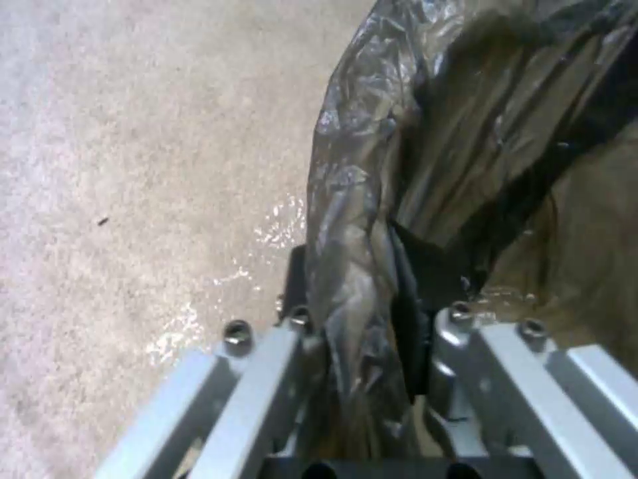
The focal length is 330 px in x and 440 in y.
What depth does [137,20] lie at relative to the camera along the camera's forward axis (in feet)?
1.552

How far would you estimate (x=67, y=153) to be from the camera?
0.377m

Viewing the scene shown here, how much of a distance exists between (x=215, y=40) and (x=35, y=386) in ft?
1.233

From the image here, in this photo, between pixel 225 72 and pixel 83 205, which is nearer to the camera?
pixel 83 205

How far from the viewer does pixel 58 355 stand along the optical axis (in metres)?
0.292

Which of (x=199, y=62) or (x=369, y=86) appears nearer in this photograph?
(x=369, y=86)

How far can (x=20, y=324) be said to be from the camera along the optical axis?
0.299 metres

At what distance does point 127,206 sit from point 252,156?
144mm

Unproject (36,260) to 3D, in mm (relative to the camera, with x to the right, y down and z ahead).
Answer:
(-284, 13, 325)

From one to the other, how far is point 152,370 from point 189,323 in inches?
1.69

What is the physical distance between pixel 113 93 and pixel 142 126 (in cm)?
6.0

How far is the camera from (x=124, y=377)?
28.8cm

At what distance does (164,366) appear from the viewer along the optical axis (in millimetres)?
295

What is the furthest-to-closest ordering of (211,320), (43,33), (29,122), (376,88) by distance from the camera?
(43,33), (29,122), (211,320), (376,88)

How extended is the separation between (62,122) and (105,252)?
16.1 centimetres

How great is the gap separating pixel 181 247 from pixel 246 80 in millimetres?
200

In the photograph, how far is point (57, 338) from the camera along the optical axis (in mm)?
297

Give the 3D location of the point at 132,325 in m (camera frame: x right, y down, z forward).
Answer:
(-0.176, 0.058, 0.307)

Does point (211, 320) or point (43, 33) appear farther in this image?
point (43, 33)

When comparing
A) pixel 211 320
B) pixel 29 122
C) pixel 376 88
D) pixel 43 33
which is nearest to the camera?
pixel 376 88

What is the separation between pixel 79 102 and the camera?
0.407 metres

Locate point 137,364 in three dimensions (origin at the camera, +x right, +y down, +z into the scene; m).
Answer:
(-0.165, 0.082, 0.293)

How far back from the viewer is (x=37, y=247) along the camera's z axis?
0.330 metres
